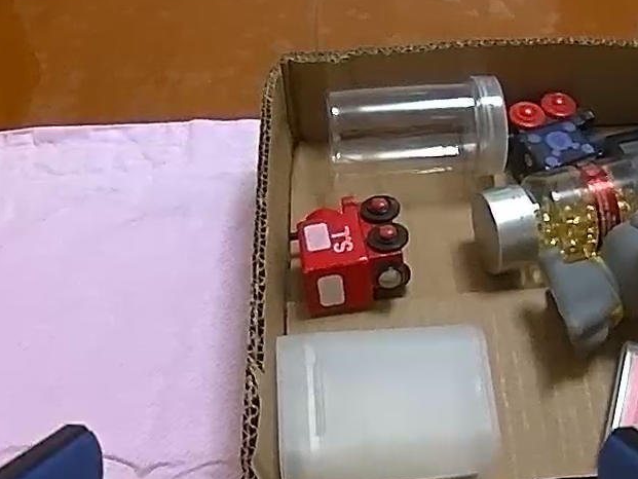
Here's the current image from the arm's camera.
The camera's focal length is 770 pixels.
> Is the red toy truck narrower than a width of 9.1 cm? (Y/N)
Y
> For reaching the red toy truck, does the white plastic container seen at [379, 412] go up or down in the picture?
up
